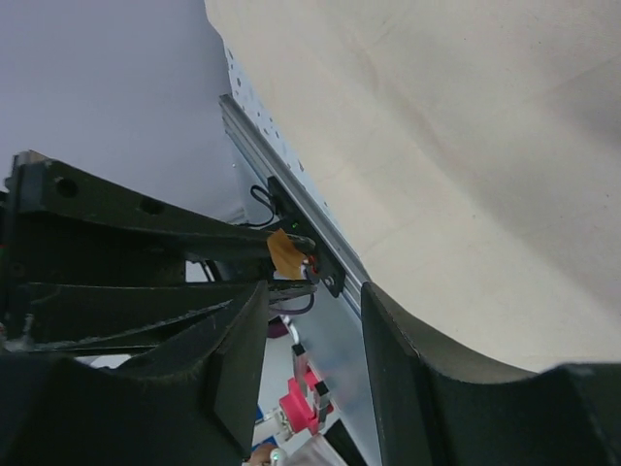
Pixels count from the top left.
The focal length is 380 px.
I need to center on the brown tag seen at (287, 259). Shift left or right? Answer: left
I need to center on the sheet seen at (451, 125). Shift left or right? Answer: right
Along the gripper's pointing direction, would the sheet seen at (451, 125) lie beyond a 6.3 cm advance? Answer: Yes
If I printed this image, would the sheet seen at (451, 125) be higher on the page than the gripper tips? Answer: Yes
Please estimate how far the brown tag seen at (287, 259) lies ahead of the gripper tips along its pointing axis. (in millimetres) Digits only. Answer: 25
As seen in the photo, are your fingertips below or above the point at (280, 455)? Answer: Above
